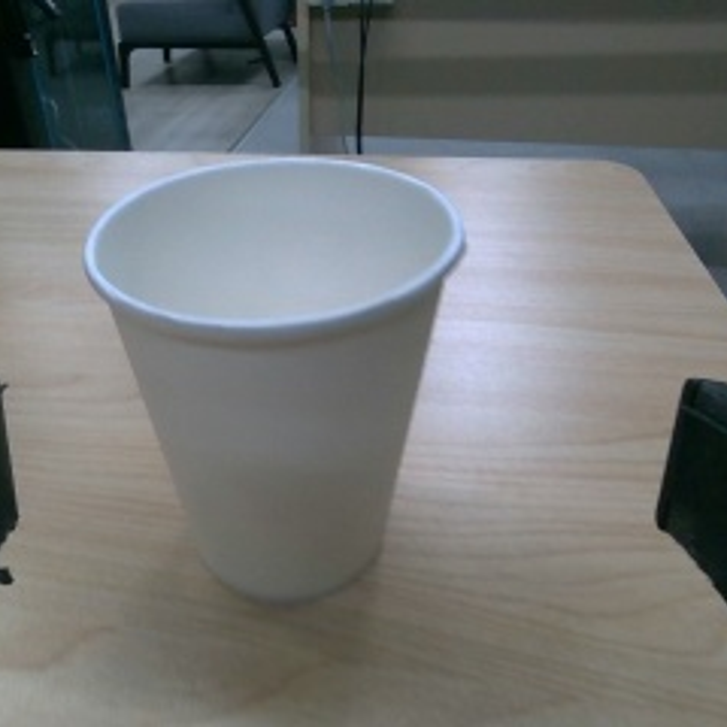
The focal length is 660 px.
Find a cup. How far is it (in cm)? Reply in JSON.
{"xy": [271, 265], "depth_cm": 17.0}
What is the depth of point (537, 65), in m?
1.306
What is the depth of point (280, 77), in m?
3.260
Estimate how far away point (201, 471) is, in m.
0.140
